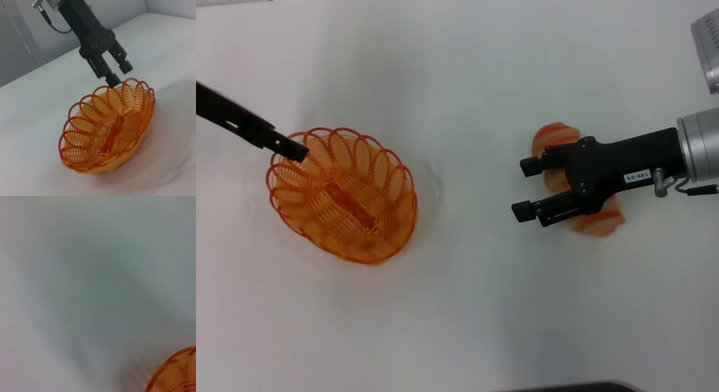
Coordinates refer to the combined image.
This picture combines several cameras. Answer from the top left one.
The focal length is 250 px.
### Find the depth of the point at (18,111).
approx. 60.3 centimetres

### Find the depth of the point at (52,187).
approx. 35.7 centimetres

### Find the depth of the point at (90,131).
approx. 41.8 centimetres

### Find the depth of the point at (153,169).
approx. 32.3 centimetres

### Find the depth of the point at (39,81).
approx. 71.6 centimetres

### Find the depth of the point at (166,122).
approx. 38.7 centimetres

